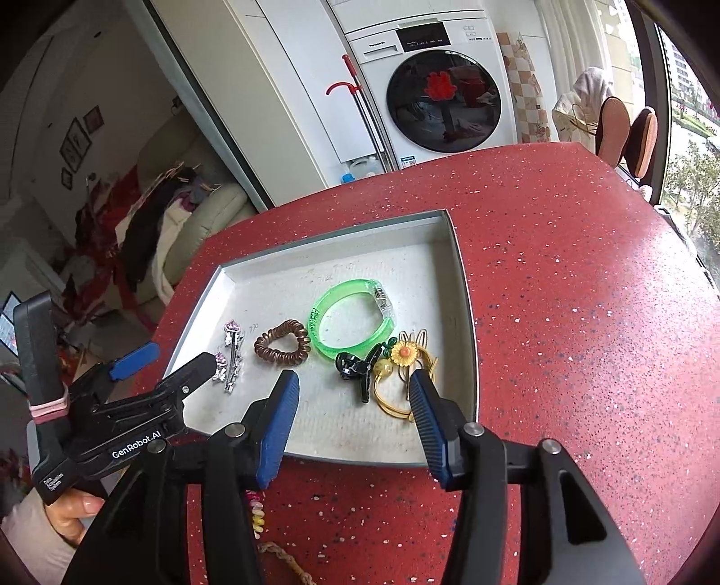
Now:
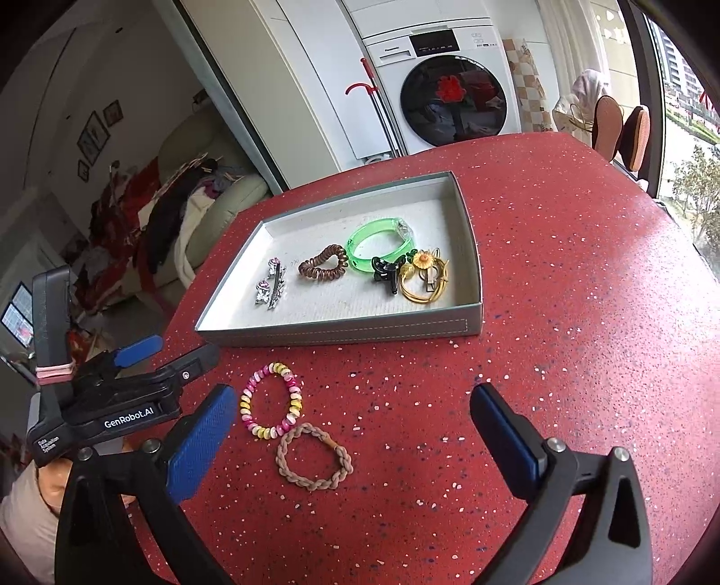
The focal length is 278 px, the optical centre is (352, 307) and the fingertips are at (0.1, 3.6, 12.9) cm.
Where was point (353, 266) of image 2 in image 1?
[318, 349]
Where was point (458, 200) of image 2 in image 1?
[453, 248]
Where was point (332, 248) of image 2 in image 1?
[291, 325]
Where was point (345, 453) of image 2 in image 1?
[309, 580]
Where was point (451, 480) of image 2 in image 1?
out of view
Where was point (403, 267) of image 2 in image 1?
[378, 365]
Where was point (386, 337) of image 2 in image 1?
[354, 460]
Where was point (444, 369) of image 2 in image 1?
[420, 506]
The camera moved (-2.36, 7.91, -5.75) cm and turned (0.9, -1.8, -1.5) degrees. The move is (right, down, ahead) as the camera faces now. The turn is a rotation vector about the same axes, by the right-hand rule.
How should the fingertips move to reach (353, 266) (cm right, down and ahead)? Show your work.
Match in image 1: (318, 349)
Lens distortion: small
Corrected for the turn = (318, 349) rotated by (-0.9, 1.8, 1.5) degrees = (326, 353)
Parallax in y = 353 - 266 = 87 px
Pixels from centre = 353 - 307 = 46 px
Depth = (focal length · move down - pixels from centre · move ahead) / parallax = (278 · 7.91 - 46 · (-5.75)) / 87 = (2198.98 - (-264.5)) / 87 = 2463.48 / 87 = 28.3 cm
Right of the camera = (x - centre x) · depth / focal length = (353 - 352) · 28.3 / 278 = 0.1 cm
Down from the camera = (y - centre y) · depth / focal length = (266 - 307) · 28.3 / 278 = -4.2 cm
From the fingertips = (right, down, depth) - fingertips = (0.1, -4.2, 28.3) - (0.1, 3.6, 12.9) = (0.0, -7.8, 15.4) cm
Between the fingers? no
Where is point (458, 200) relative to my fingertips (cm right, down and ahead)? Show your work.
Match in image 1: (453, 248)
Lens distortion: too large to triangulate
Depth ≈ 27.3 cm
Right of the camera ≈ 11.7 cm
Down from the camera ≈ -11.8 cm
From the fingertips = (right, down, depth) - fingertips = (11.7, -11.8, 27.3) - (0.1, 3.6, 12.9) = (11.6, -15.4, 14.4) cm
Between the fingers? no
